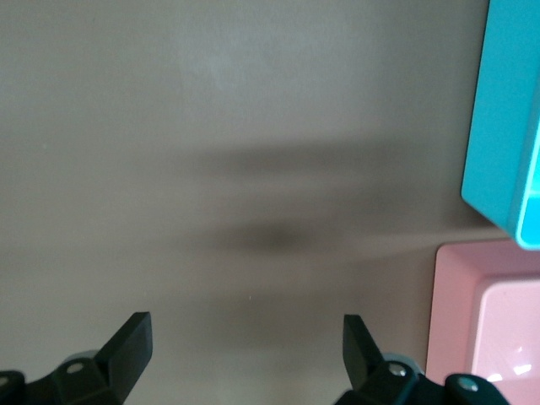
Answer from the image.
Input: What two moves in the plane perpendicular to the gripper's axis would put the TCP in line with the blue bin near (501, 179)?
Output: 21.0 cm right, 6.7 cm up.
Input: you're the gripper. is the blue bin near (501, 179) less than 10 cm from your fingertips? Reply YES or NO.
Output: NO.
